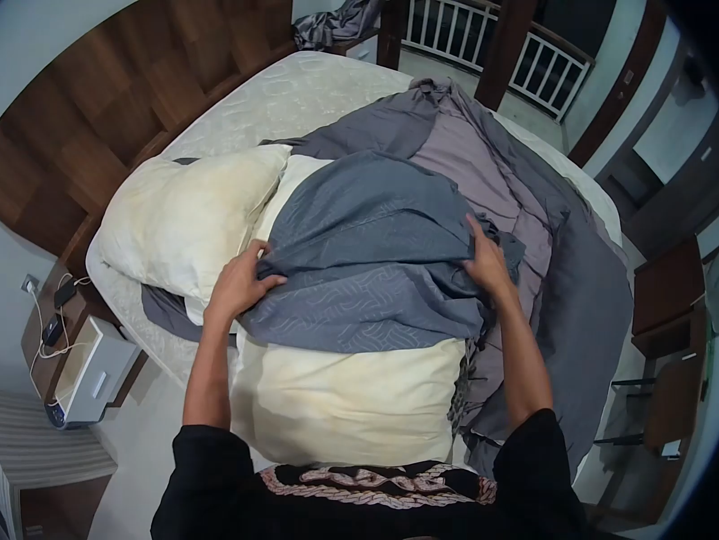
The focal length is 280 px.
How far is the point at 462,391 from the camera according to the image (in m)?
0.53

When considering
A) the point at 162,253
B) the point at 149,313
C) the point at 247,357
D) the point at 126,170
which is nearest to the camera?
the point at 247,357

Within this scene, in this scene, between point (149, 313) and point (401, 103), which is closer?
point (149, 313)

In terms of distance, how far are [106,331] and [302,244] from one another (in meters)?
1.01

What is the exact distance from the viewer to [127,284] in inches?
25.85

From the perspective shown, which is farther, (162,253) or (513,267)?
(513,267)

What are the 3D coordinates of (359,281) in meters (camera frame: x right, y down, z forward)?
(0.001, 0.017, 0.412)

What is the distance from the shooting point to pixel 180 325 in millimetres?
616

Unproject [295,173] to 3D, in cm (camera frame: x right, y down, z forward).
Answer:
(-13.1, -20.3, 54.8)

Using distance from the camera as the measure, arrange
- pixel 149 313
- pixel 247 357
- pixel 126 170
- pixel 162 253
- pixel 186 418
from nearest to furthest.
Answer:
pixel 186 418
pixel 247 357
pixel 162 253
pixel 149 313
pixel 126 170

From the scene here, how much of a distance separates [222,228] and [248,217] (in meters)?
0.07

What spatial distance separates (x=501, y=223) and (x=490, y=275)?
464mm

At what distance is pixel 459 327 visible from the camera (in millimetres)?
412

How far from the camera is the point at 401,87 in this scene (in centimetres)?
106.8

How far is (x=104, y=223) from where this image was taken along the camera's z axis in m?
0.59

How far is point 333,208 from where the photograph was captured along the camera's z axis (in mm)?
450

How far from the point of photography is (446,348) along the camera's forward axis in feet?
1.30

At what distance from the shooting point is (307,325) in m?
0.41

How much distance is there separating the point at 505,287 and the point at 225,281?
42.1 centimetres

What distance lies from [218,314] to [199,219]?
0.836ft

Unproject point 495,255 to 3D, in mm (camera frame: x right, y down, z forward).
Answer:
(230, -25, 429)

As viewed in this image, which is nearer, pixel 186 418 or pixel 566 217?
pixel 186 418

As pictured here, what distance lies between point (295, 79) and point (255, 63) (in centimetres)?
26.9
